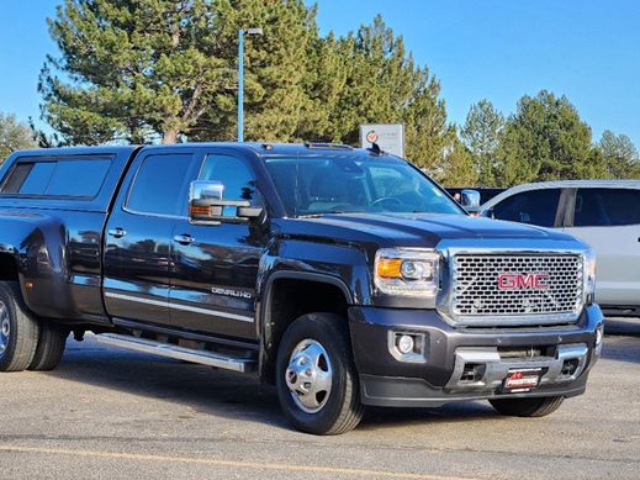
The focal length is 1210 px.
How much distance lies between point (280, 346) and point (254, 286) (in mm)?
476

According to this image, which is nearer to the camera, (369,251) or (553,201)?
(369,251)

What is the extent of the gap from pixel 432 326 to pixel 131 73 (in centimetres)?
3614

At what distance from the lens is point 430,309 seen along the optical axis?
740 cm

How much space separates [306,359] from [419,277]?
3.21ft

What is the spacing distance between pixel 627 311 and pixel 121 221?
22.7ft

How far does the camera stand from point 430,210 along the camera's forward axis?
29.2 feet

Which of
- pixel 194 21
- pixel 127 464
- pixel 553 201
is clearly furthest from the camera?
pixel 194 21

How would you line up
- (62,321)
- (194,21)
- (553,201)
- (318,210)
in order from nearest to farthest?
(318,210)
(62,321)
(553,201)
(194,21)

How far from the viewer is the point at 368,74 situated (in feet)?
180

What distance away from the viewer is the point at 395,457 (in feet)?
23.6

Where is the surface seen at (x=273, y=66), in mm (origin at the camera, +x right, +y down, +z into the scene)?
(-1686, -6253, 43623)

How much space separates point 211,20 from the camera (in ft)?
138

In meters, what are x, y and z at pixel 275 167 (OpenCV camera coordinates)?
(-0.32, -0.52, 8.68)

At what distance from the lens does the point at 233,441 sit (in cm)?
762

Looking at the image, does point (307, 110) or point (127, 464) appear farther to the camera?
point (307, 110)

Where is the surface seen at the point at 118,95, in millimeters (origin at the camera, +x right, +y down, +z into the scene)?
(-6710, -4817, 40392)

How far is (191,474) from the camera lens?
6.64m

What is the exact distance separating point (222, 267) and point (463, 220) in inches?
67.3

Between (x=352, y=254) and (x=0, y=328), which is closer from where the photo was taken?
(x=352, y=254)

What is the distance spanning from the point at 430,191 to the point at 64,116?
110 feet

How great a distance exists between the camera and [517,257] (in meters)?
7.72

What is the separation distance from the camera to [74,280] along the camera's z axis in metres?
10.0
